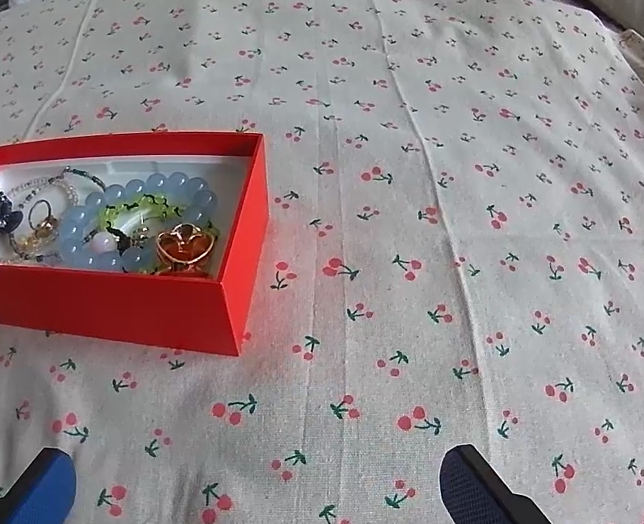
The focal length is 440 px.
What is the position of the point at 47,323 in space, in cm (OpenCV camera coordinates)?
(-13.5, 2.7, 18.3)

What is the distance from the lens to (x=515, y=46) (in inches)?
14.50

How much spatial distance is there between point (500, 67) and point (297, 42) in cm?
18.9

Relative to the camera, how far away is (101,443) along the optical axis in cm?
16.1

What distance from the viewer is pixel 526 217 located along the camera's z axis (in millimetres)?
254

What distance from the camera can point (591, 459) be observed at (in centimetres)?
16.4

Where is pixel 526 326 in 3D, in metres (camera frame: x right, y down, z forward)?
(0.106, 0.030, 0.206)

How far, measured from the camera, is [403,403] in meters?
0.178

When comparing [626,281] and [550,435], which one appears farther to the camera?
[626,281]

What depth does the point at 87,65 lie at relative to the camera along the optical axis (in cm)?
33.9

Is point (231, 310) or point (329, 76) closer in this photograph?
point (231, 310)

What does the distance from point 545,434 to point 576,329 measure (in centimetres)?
6.5

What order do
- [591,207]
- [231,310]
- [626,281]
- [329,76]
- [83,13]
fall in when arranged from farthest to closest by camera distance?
[83,13]
[329,76]
[591,207]
[626,281]
[231,310]

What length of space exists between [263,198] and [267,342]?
2.92 inches

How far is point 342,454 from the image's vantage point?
16.3 cm

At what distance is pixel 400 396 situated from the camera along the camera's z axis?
0.591 ft

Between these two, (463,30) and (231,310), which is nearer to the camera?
(231,310)

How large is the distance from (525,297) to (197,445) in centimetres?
17.9

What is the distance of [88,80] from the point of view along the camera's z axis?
32.9 cm

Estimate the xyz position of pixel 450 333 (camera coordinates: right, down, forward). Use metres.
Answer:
(0.062, 0.033, 0.200)

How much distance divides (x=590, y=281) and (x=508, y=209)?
67 mm

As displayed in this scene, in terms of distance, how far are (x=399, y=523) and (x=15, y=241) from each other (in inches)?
8.84

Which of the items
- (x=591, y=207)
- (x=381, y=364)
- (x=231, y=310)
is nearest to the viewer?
(x=231, y=310)
